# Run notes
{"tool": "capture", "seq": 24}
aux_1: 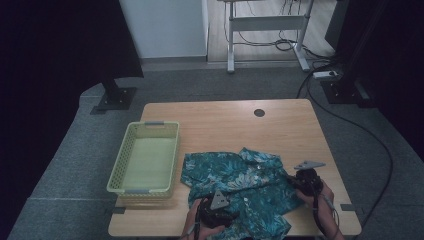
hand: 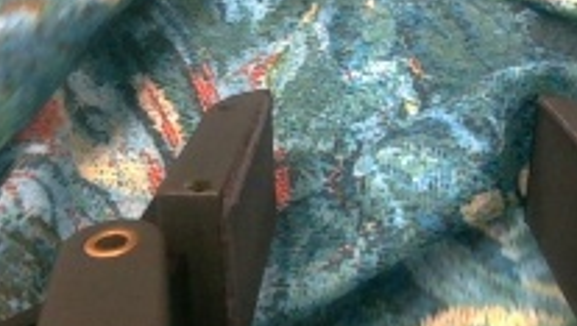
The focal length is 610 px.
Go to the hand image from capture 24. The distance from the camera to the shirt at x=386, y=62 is 10.6 centimetres.
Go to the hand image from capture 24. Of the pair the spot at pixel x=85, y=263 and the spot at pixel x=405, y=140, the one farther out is the spot at pixel x=405, y=140.
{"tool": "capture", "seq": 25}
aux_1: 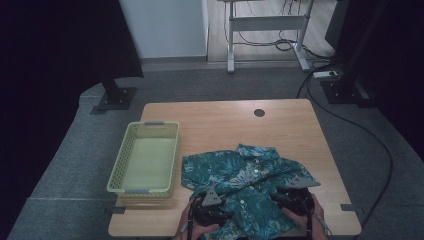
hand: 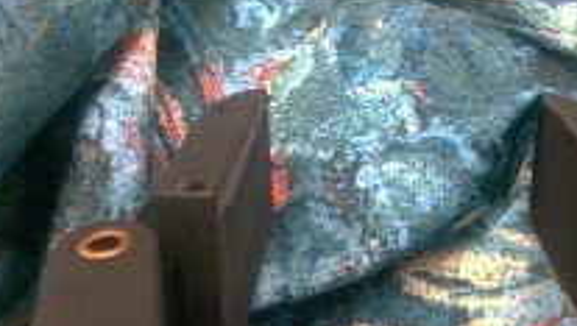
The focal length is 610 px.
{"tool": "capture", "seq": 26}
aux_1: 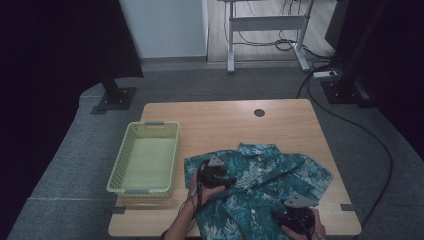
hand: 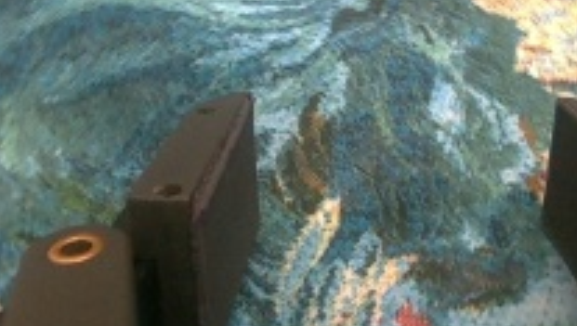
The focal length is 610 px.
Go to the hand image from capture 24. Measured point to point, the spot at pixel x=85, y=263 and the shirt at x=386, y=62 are 6.1 centimetres apart.
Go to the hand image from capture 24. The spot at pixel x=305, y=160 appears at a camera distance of 9.8 centimetres.
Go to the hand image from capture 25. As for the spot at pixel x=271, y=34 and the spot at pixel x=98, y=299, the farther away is the spot at pixel x=271, y=34.
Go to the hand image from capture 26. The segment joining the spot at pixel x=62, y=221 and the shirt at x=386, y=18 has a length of 7.8 centimetres.
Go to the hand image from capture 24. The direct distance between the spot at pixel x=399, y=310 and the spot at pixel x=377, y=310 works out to 0.3 centimetres.
